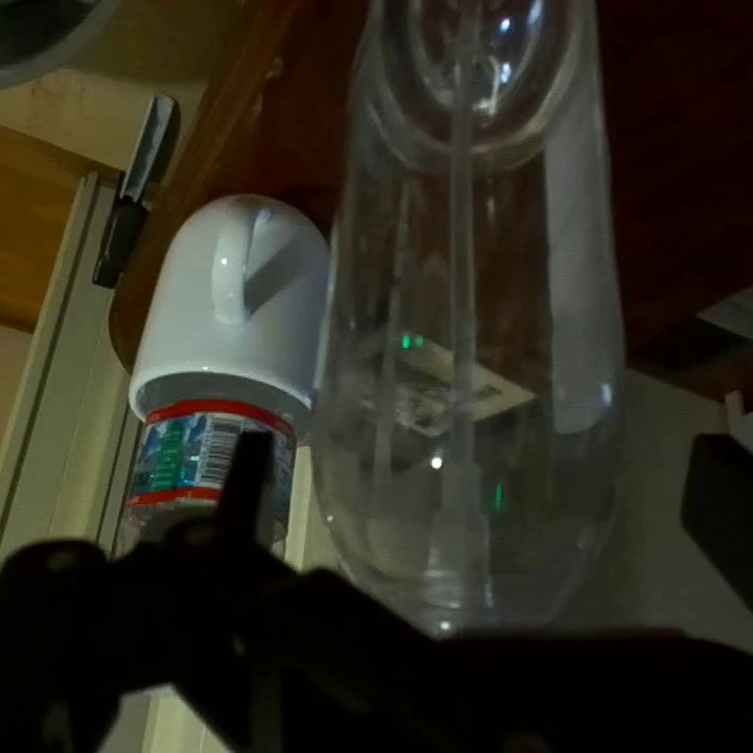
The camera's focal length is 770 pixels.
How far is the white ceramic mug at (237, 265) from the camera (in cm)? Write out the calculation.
Real span ~ 7.2 cm
Edge pixels: (221, 383), (248, 195)
Span in the image = sqrt((248 - 221)**2 + (383 - 195)**2) = 190 px
Depth = focal length * real span / span in the image = 770 * 7.2 / 190 = 29.2 cm
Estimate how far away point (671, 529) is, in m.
2.238
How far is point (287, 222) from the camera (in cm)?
33.5
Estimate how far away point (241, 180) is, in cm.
34.2
